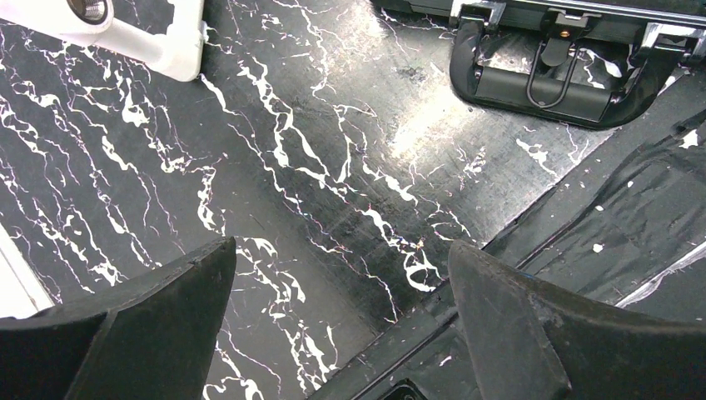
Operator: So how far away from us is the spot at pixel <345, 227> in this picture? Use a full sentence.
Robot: The distance from the camera to the spot at pixel <345, 227> is 0.330m.
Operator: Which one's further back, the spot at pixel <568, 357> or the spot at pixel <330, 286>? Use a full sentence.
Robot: Of the two, the spot at pixel <568, 357> and the spot at pixel <330, 286>, the farther is the spot at pixel <330, 286>.
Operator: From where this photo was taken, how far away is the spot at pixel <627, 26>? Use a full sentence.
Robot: Measured from the camera, the spot at pixel <627, 26> is 0.228m away.
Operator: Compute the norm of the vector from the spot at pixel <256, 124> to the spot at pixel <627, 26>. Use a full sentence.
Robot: The spot at pixel <256, 124> and the spot at pixel <627, 26> are 0.300m apart.
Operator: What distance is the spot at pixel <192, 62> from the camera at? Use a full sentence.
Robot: From the lens, the spot at pixel <192, 62> is about 0.350m away.
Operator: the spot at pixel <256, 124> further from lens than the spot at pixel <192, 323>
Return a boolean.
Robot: true
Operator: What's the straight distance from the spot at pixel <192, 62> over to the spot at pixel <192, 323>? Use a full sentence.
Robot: A string stretched from the spot at pixel <192, 62> to the spot at pixel <192, 323> would measure 0.316m.
